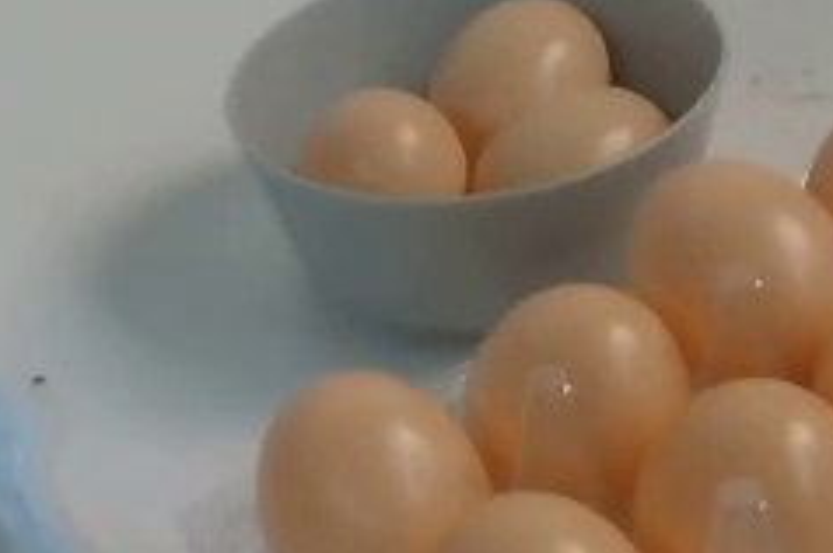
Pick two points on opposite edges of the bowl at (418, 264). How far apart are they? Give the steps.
Real size ≈ 12.0 cm
Opposite edges: (273, 212), (722, 44)
Size in pixels = √((722 - 273)² + (212 - 44)²) = 479 px
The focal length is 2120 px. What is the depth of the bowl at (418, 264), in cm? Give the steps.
Depth = focal length × real size / size in pixels = 2120 × 12.0 / 479 = 53.1 cm
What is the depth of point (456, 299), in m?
0.502
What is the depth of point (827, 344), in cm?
42.0
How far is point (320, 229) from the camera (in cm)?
52.3
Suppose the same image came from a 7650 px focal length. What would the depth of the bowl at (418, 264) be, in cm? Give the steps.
Depth = focal length × real size / size in pixels = 7650 × 12.0 / 479 = 191.6 cm
